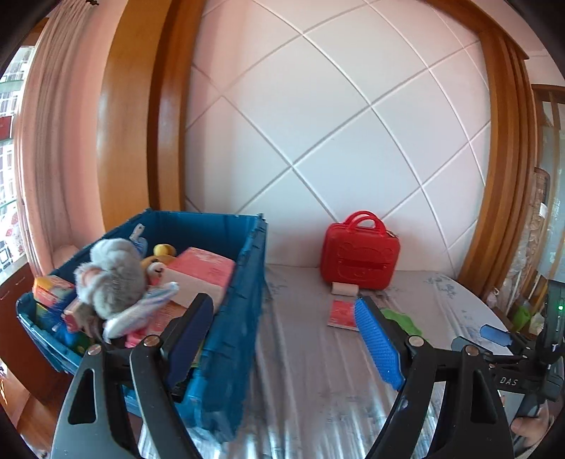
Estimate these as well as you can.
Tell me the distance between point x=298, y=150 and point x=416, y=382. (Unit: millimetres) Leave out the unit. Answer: 817
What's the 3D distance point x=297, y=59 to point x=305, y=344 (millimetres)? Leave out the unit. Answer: 984
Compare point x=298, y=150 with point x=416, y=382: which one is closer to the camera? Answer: point x=416, y=382
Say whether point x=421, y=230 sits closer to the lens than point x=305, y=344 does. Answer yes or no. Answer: no
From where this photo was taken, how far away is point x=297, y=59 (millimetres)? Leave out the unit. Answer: 626
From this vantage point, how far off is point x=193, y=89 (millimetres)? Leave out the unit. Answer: 669
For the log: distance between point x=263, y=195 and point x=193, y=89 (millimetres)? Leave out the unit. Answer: 542
